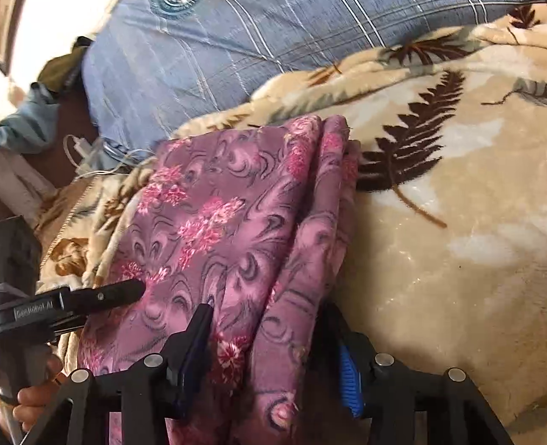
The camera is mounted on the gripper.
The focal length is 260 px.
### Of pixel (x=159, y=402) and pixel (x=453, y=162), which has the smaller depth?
Going with pixel (x=159, y=402).

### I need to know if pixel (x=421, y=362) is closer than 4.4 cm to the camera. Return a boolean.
False

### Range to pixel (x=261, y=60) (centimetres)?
Maybe 33.3 cm.

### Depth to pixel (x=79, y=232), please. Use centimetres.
About 43.2 cm from the camera.

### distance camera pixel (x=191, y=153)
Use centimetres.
Somewhere near 19.9 cm.

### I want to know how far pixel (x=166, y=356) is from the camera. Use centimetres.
I'd estimate 7.5 cm.

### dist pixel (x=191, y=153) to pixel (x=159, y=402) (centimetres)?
Around 18.2 cm, point to point.

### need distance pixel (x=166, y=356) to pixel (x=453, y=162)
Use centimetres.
Around 16.3 cm.

